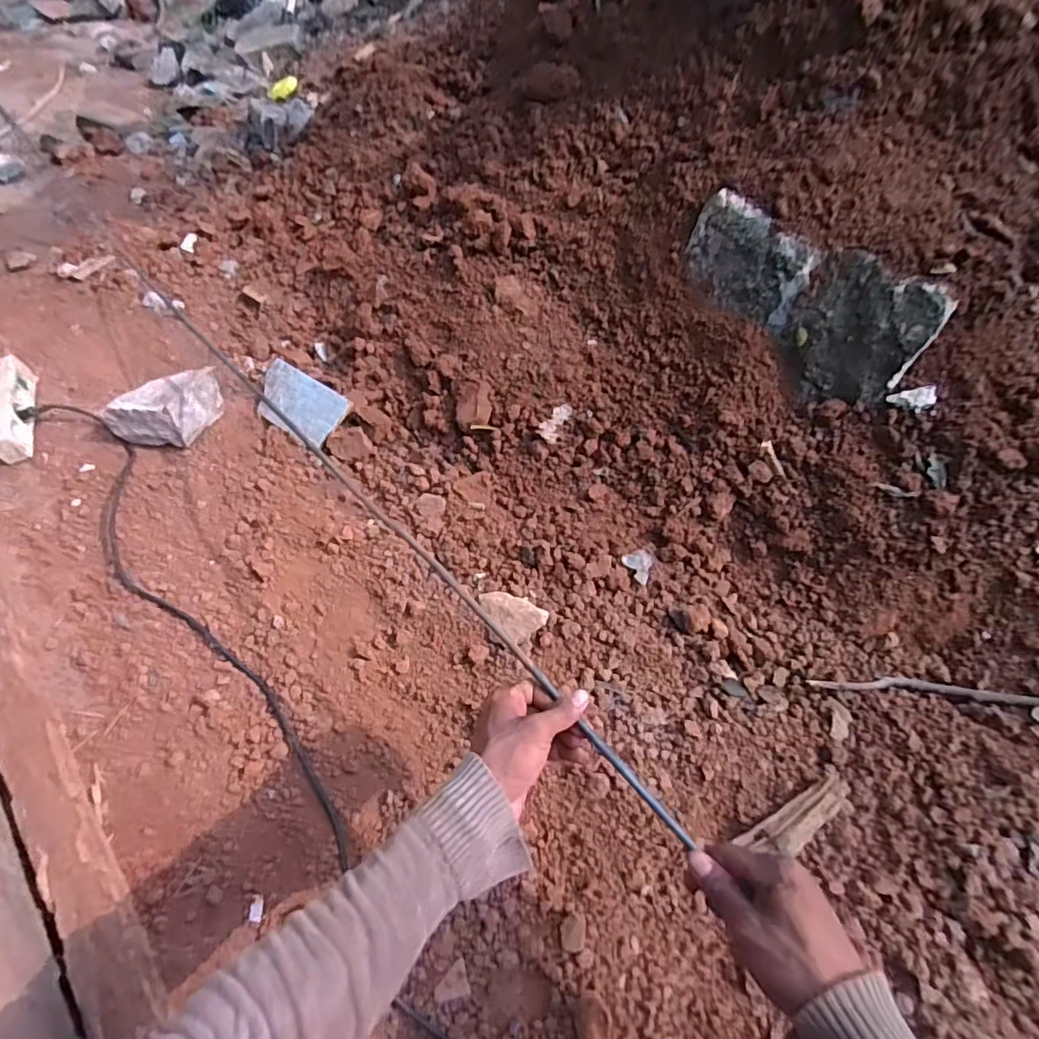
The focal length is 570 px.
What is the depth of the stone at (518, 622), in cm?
74.3
